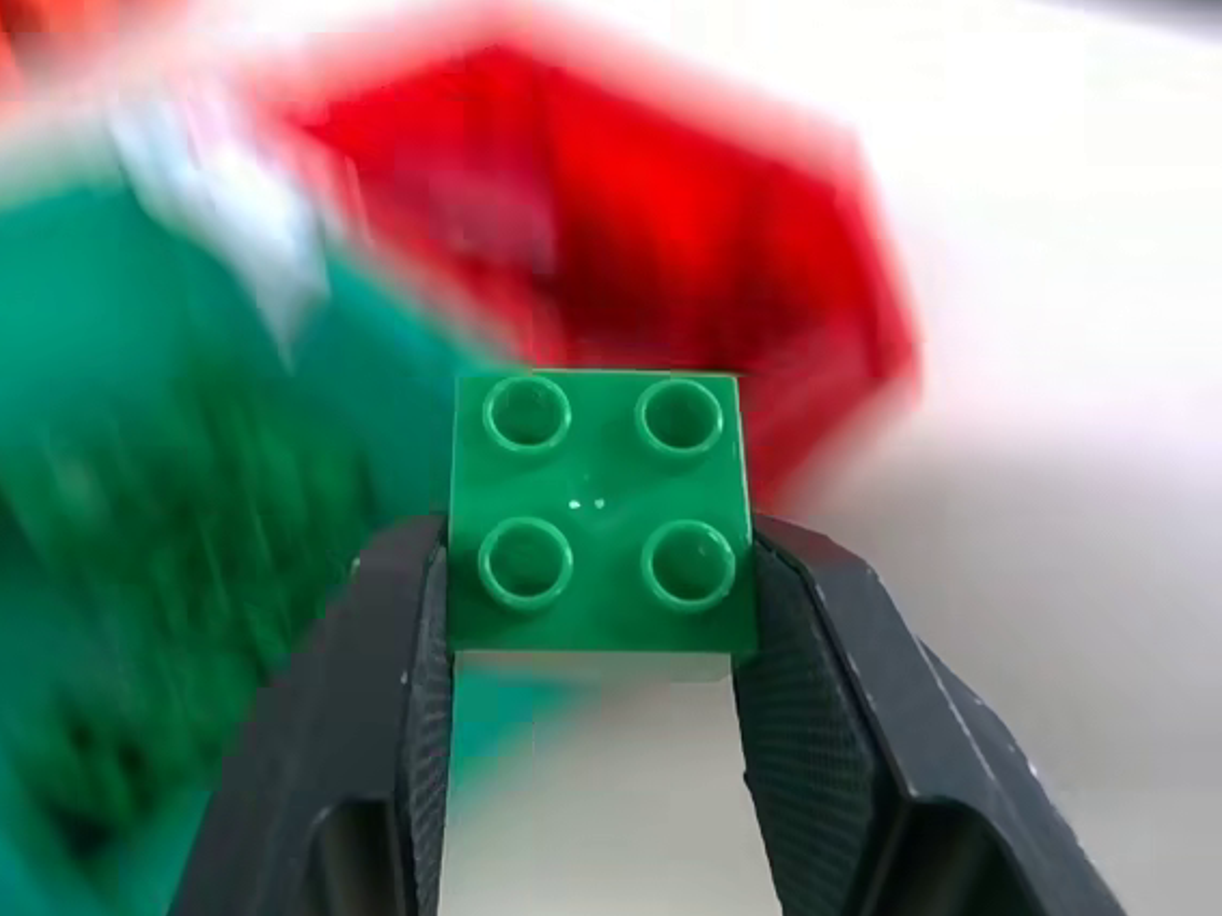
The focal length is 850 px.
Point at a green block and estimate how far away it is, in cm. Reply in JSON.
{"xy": [598, 514], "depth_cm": 9.0}
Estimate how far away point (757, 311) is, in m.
0.263
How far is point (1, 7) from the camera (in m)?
0.398
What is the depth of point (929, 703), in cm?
6.1
